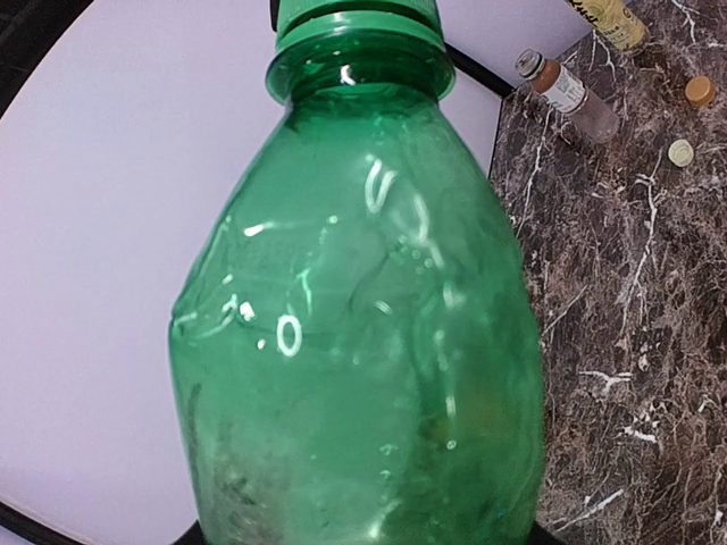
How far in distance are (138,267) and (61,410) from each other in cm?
26.4

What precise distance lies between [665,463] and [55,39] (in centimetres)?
111.2

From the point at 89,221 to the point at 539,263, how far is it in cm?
69.2

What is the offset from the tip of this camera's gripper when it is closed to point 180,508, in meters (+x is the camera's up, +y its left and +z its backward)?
(-0.315, 0.277, -0.403)

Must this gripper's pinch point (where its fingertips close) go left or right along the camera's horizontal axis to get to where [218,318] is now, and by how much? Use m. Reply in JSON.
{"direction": "left", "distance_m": 0.021}

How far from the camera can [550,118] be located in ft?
1.973

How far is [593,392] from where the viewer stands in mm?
343

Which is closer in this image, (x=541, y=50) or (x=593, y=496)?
(x=593, y=496)

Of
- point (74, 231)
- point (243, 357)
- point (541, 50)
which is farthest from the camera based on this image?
point (541, 50)

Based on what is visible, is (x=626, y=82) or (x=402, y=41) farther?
(x=626, y=82)

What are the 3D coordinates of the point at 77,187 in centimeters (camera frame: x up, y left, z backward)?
(14.2, 45.6, -52.2)

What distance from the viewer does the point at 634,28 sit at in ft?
1.261

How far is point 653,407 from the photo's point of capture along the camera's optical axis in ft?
0.879

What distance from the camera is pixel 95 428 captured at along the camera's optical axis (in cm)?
47.7

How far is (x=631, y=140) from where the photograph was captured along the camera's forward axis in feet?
1.319

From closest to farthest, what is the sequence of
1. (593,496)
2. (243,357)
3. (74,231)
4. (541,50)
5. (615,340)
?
(243,357) < (593,496) < (615,340) < (74,231) < (541,50)

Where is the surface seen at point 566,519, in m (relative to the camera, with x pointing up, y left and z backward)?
(-0.246, -0.212, -0.296)

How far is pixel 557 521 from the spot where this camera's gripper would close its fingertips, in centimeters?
35.5

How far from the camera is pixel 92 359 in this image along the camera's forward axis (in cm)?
49.5

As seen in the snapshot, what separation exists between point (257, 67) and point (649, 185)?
26.74 inches

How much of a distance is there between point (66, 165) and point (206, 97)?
278 mm

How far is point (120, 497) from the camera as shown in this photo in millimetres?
467

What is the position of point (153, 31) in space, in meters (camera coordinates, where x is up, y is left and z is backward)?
(0.484, 0.399, -0.603)

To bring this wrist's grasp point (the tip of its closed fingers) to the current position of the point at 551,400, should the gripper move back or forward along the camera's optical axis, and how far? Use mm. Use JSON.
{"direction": "forward", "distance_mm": 302}

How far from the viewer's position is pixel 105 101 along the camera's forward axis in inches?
21.85

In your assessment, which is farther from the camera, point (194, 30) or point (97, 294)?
point (194, 30)

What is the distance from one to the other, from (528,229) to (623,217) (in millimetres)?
184
